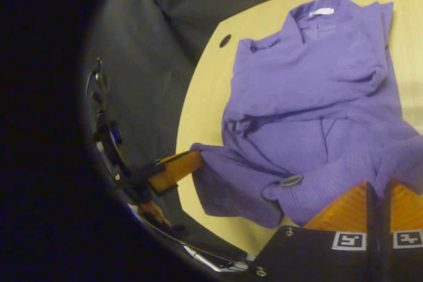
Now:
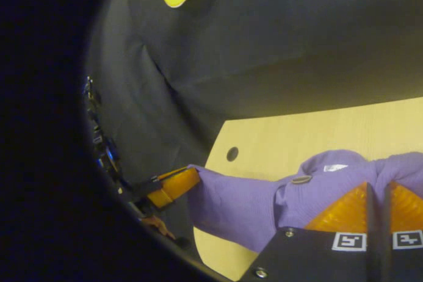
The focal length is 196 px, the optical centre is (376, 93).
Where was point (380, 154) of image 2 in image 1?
[358, 6]
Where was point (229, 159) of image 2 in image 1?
[223, 49]
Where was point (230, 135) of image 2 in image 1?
[225, 34]
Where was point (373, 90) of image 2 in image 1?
out of view
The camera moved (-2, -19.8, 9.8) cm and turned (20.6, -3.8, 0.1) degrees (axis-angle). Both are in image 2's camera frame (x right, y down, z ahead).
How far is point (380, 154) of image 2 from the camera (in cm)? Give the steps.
Match in image 1: (358, 6)
Lens distortion: too large to triangulate
Estimated depth: about 35.7 cm
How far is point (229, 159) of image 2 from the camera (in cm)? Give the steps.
Match in image 1: (223, 49)
Lens distortion: too large to triangulate
Estimated depth: about 43.4 cm
